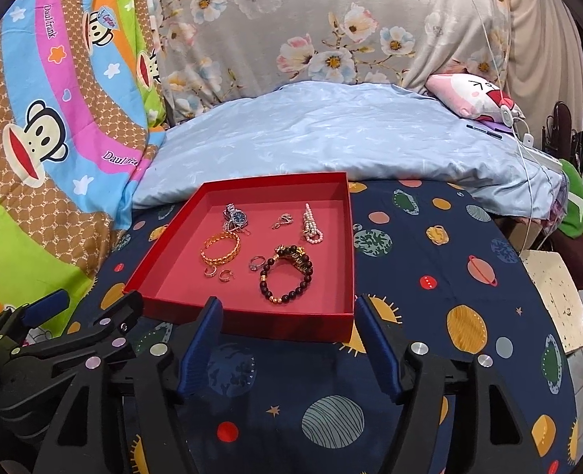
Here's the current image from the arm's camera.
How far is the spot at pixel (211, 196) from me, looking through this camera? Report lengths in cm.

40.2

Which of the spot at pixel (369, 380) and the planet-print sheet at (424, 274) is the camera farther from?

planet-print sheet at (424, 274)

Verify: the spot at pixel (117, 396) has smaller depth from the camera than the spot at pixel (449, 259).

Yes.

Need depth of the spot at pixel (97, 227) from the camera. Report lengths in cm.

36.4

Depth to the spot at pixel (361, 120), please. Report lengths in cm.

62.8

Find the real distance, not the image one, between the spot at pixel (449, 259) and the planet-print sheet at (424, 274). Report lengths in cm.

4.7

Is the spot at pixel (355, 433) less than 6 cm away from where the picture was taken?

No.

